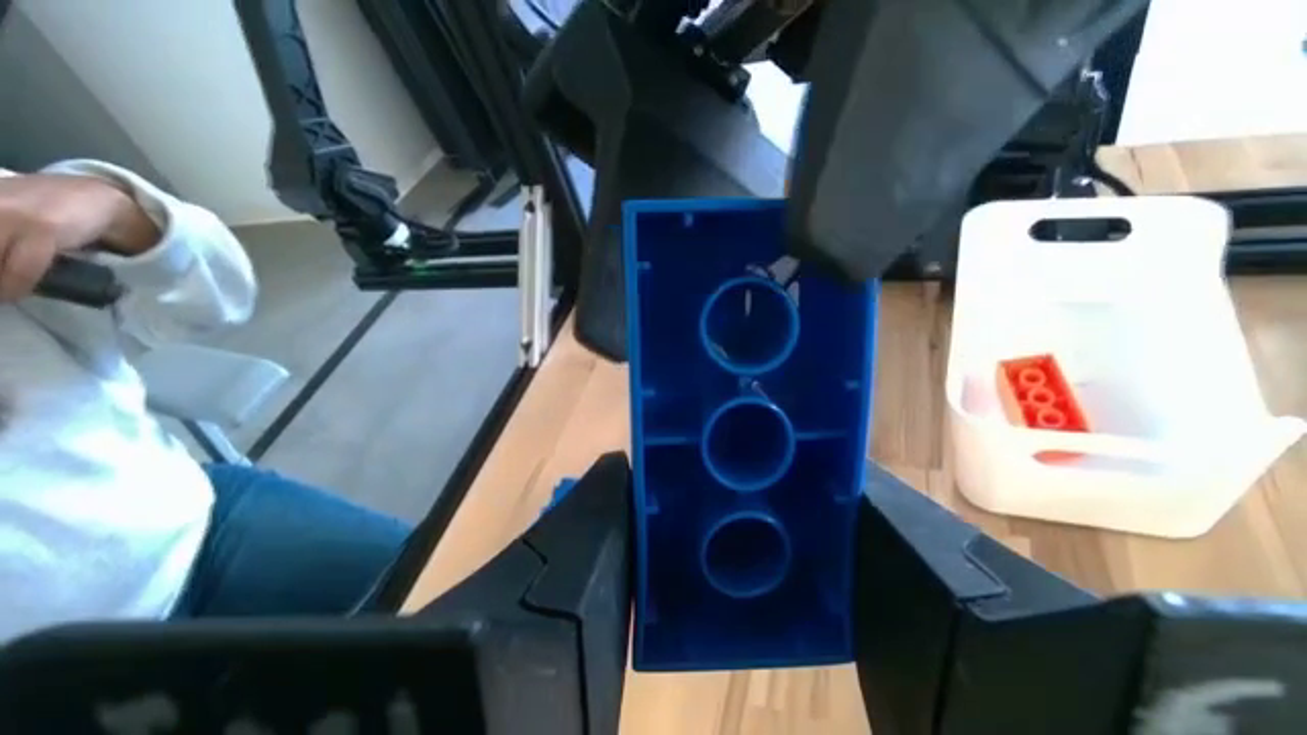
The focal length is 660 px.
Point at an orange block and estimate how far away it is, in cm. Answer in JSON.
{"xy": [1036, 397], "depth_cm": 39.0}
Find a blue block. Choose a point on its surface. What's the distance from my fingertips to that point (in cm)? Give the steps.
Where the fingertips would meet: pixel (731, 480), depth ~ 10.9 cm
Blue block: pixel (750, 339), depth ~ 8.9 cm
Ahead = object depth - fingertip depth = 8.9 - 10.9 = -2.0 cm
Right of the fingertips ~ 0.1 cm
Down from the fingertips ~ -2.2 cm
Distance = sqrt(ahead**2 + right**2 + down**2) = sqrt((-2.0)**2 + 0.1**2 + (-2.2)**2) = 3.0 cm
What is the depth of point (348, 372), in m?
2.098
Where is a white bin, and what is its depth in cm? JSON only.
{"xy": [1118, 307], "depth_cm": 44.8}
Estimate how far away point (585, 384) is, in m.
0.530
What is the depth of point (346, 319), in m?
2.352
